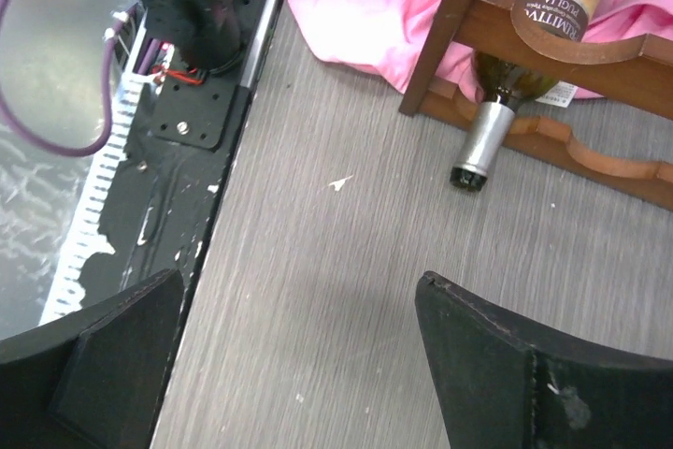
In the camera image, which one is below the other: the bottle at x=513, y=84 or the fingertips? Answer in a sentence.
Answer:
In the camera image, the fingertips are below the bottle at x=513, y=84.
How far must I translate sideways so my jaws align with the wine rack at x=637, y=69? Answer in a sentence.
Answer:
The left/right displacement of the wine rack at x=637, y=69 relative to the tool tip is 18.5 cm to the right.
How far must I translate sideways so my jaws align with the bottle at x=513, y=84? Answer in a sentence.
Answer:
The left/right displacement of the bottle at x=513, y=84 relative to the tool tip is 16.9 cm to the right.
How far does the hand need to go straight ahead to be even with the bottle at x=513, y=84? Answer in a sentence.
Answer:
Measured along the approach axis, the fingertips are short of the bottle at x=513, y=84 by 20.8 cm.
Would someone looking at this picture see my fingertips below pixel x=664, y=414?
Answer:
No.
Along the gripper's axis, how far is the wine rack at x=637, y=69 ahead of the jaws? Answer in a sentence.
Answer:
Ignoring sideways offset, the wine rack at x=637, y=69 is ahead of the fingertips along the gripper's pointing direction by 12.4 cm.
